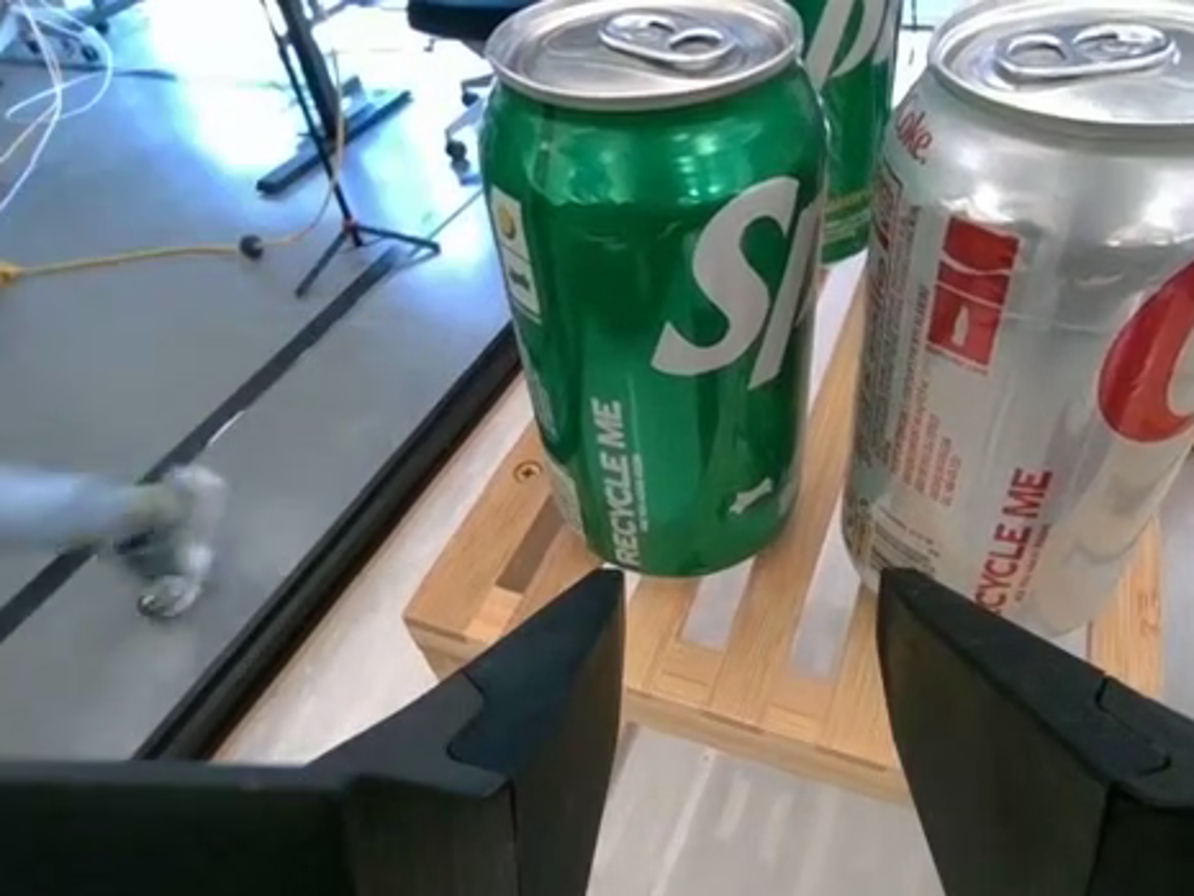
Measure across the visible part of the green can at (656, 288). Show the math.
True span ≈ 6.0 cm
Endpoints: (507, 288), (817, 288)
Span in the image = 817 − 507 = 310 px
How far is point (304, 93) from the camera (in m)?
2.67
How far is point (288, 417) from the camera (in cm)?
182.3
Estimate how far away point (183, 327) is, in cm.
212.2
